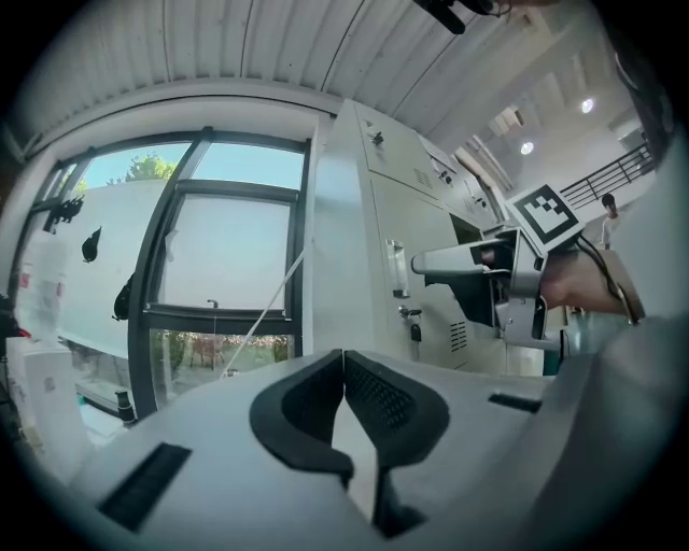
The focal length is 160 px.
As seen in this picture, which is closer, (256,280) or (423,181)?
(423,181)

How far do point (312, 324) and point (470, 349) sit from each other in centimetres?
50.9

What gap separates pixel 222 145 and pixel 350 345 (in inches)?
69.01

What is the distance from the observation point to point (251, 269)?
2.819ft

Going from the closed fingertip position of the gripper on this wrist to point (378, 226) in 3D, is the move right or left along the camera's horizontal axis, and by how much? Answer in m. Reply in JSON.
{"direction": "right", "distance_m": 0.059}

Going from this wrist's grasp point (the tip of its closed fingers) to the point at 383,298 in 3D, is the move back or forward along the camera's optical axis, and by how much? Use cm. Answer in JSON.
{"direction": "forward", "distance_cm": 14.5}

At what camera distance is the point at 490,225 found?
0.621 meters

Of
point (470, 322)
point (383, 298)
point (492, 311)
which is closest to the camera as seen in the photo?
point (492, 311)

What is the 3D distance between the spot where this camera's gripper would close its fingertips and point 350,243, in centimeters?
24.5

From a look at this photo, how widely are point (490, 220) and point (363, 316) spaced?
89.6cm

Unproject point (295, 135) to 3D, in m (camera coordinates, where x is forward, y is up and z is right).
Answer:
(1.167, 1.229, -0.419)

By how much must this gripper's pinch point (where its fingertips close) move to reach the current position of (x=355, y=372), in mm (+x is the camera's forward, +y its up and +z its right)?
(-18, -9, 0)

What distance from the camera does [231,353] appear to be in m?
0.728

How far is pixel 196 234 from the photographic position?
77.3 cm

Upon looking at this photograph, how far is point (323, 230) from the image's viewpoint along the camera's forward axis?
537 millimetres

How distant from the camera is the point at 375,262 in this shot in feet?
0.878

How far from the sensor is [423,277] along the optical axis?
307 mm

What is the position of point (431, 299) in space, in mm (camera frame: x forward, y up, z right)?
(300, -54, 177)

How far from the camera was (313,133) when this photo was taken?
1132 millimetres

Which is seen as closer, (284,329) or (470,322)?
(470,322)

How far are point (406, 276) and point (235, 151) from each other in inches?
63.71

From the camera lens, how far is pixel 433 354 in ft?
0.884

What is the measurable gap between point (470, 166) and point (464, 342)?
5993 mm

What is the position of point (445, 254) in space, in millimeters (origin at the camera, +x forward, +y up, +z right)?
(163, 20, 114)

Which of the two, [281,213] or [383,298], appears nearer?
[383,298]

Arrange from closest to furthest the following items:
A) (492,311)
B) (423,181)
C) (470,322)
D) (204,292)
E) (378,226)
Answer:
(492,311), (378,226), (470,322), (423,181), (204,292)

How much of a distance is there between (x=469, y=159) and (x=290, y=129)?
5.209 meters
